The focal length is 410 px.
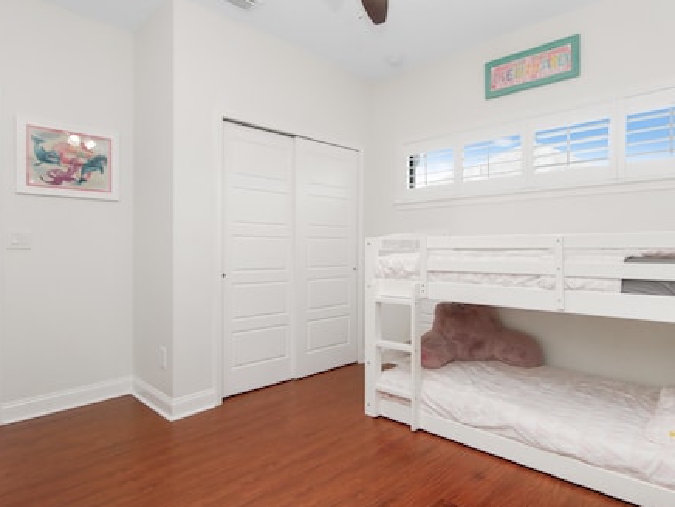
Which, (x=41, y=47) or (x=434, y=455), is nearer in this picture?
(x=434, y=455)

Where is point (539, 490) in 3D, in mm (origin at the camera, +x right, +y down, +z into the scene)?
(905, 1047, 1853)

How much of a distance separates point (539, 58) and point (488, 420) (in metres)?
2.43

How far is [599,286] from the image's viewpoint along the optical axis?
181 cm

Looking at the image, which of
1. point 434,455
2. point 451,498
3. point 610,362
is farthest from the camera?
point 610,362

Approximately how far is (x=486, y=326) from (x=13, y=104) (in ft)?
11.2

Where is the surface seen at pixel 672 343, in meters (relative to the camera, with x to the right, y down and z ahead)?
(1.96, 0.52, 2.34)

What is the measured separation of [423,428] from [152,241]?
2.14 meters

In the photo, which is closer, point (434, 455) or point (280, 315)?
point (434, 455)

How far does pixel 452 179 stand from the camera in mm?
3321

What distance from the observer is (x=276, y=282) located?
129 inches

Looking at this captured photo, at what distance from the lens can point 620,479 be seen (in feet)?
5.74

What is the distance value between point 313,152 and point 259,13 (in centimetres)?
112

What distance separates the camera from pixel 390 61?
340cm

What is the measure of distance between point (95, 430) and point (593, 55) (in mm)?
3888

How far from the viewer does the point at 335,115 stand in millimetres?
3601

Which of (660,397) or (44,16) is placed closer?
(660,397)

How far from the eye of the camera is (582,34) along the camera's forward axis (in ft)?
8.51

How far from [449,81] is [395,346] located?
2237 mm

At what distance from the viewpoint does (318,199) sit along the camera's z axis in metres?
3.52

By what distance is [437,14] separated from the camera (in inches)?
106

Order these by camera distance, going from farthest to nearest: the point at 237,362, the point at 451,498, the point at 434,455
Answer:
1. the point at 237,362
2. the point at 434,455
3. the point at 451,498

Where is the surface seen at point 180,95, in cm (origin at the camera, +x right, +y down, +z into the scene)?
(-102, -104, 264)
